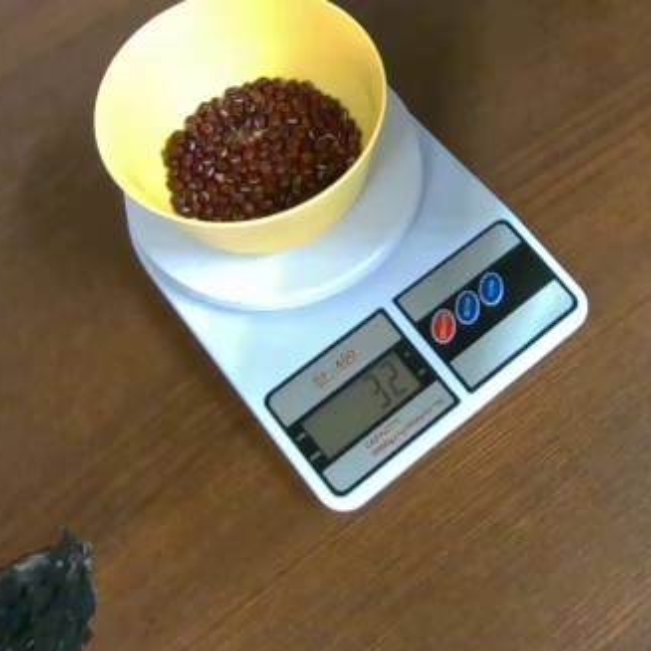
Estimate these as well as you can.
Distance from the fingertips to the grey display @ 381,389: 0.193 m.
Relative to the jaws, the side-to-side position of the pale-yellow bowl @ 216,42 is 0.085 m to the left.
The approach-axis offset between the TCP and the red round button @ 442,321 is 0.203 m.
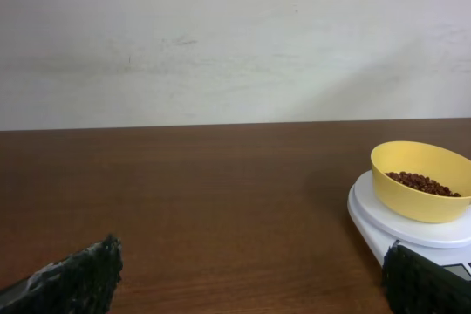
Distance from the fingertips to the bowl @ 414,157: 0.351 m.
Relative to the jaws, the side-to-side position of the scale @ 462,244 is 0.214 m to the right.
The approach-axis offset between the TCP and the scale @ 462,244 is 0.151 m.
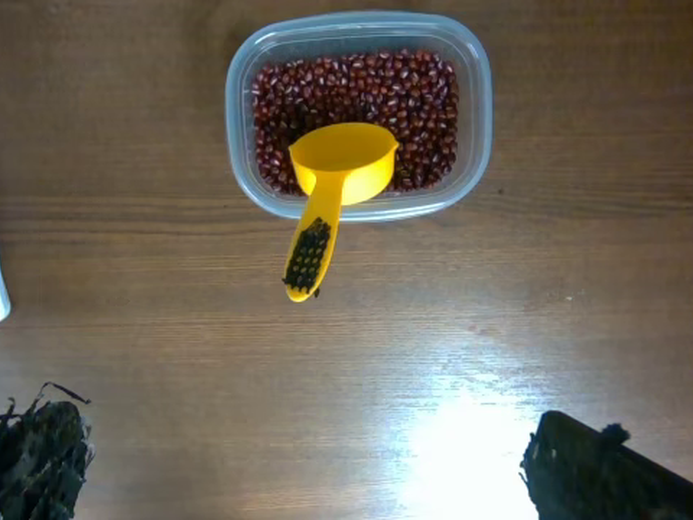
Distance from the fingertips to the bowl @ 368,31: 0.252 m.
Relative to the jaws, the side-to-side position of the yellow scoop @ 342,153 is 0.017 m to the right.
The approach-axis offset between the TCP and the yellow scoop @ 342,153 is 0.211 m.
